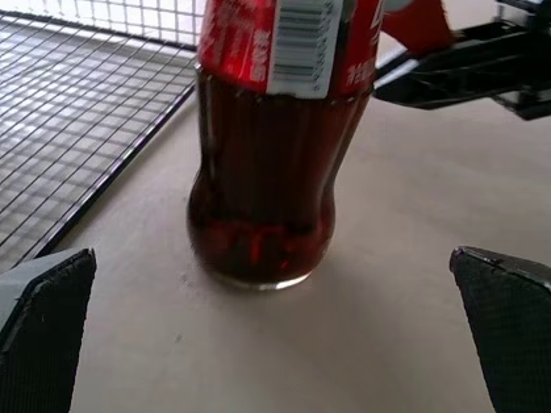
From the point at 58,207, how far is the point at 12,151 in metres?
0.045

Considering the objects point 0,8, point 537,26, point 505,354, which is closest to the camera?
point 505,354

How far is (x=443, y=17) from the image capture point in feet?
0.686

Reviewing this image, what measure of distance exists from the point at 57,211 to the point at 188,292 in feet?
0.200

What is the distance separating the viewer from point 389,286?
0.191 m

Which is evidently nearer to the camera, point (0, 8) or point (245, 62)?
point (245, 62)

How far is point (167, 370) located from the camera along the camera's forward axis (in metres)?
0.147

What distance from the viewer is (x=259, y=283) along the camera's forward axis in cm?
18.1

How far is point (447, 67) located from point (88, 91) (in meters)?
0.175

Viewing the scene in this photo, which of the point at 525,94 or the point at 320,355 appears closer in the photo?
the point at 320,355

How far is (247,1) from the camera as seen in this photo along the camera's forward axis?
13.9 centimetres

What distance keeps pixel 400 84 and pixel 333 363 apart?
12.2cm

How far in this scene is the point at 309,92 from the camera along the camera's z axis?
0.489 ft

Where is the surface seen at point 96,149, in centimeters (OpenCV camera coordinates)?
(-7.9, -2.5, 22.6)

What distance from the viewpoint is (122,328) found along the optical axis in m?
0.155

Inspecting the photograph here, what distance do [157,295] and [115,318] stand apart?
1.7 centimetres

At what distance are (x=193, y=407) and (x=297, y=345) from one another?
0.129 feet

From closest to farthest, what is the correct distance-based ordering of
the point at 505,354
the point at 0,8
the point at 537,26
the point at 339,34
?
the point at 505,354, the point at 339,34, the point at 537,26, the point at 0,8

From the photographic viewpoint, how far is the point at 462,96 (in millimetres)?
228

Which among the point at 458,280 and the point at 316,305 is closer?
the point at 458,280

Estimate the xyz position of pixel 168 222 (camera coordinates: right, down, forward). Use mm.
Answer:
(-41, 6, 196)

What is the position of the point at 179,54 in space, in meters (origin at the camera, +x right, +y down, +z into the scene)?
(-0.060, -0.095, 0.325)

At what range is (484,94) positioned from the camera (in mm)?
226
